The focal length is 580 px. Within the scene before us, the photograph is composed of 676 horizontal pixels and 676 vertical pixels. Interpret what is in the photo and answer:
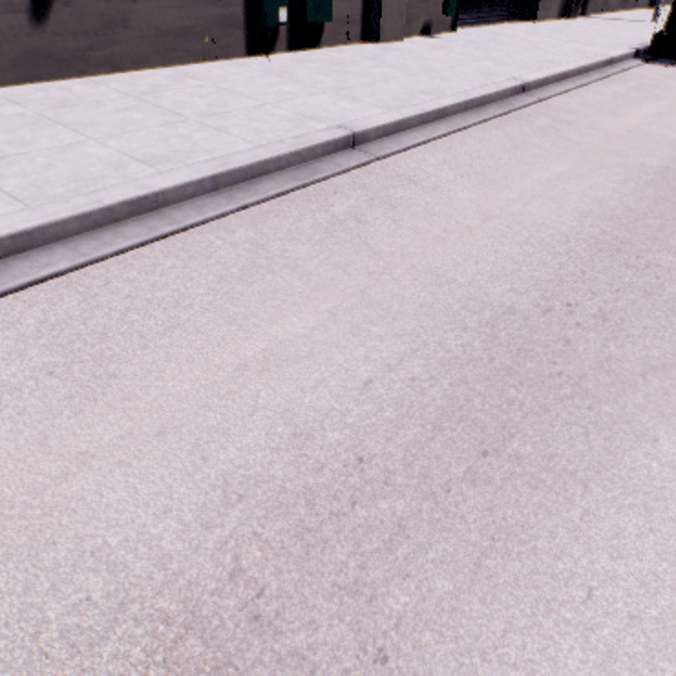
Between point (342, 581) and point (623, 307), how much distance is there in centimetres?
338

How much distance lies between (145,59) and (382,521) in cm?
858

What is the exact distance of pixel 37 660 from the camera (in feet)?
8.76

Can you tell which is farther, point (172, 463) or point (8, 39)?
point (8, 39)

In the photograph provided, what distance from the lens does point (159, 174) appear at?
19.5 feet

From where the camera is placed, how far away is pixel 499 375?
13.3ft

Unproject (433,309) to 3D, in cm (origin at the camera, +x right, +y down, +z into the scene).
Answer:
(80, -24, 468)

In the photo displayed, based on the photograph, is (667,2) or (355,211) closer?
(355,211)

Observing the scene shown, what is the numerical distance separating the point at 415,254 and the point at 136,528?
3302 millimetres

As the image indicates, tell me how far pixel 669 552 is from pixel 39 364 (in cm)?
391

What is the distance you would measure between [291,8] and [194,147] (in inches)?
224

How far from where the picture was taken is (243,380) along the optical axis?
3988mm

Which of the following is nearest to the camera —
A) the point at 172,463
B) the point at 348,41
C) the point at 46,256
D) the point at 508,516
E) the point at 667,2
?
the point at 508,516

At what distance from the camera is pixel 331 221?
5.89 metres

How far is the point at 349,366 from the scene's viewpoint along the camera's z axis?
4112 mm

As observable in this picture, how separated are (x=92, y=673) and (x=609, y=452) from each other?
2827 millimetres

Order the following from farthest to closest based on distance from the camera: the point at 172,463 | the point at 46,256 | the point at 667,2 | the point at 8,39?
the point at 667,2
the point at 8,39
the point at 46,256
the point at 172,463

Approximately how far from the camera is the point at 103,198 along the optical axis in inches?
214

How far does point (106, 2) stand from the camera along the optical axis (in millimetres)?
8387

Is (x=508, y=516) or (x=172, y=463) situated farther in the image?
(x=172, y=463)

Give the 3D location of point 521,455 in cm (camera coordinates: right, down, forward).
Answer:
(112, 70, 347)

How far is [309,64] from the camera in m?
10.3

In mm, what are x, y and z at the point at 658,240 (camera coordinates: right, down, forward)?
(3483, -1055, 5832)
